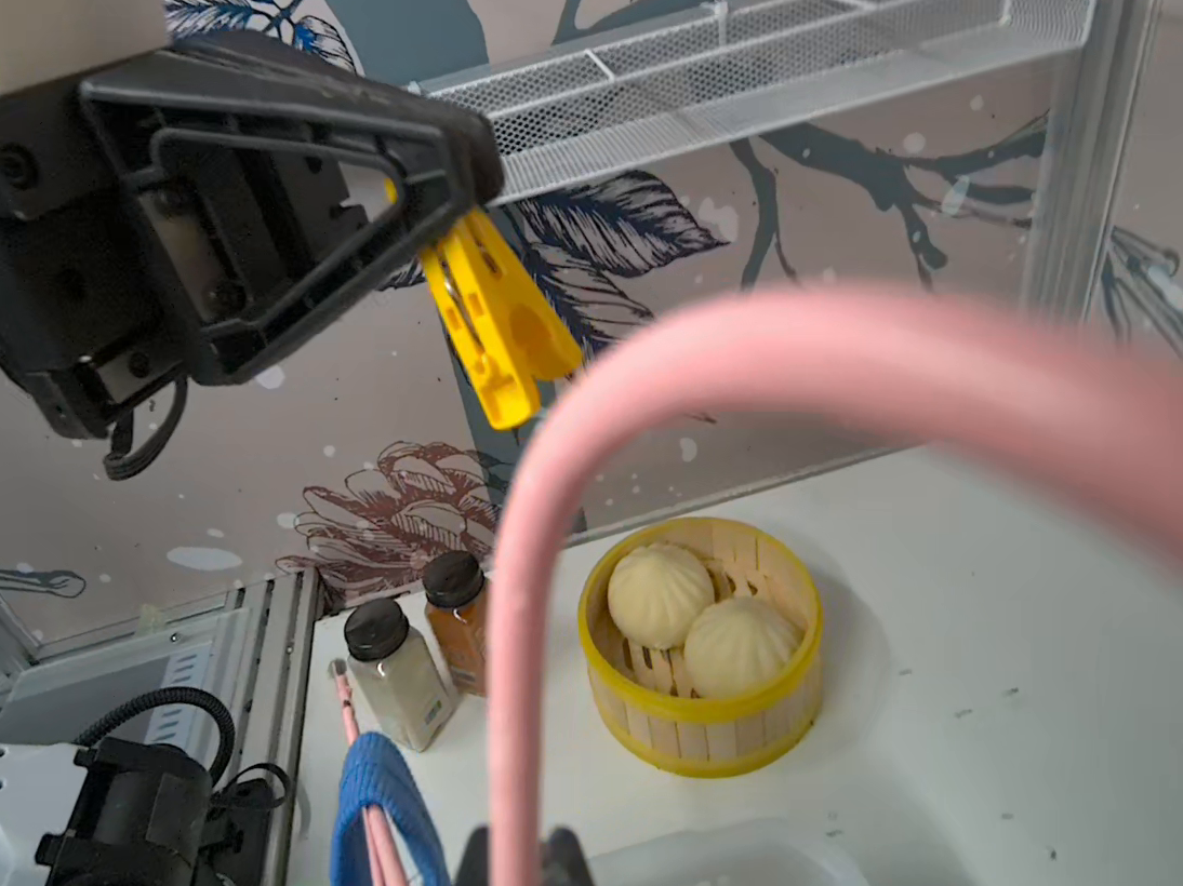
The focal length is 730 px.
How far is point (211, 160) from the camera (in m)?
0.150
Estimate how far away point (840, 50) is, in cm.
49.0
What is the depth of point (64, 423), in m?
0.164
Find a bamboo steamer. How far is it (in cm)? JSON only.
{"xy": [718, 736], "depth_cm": 45.3}
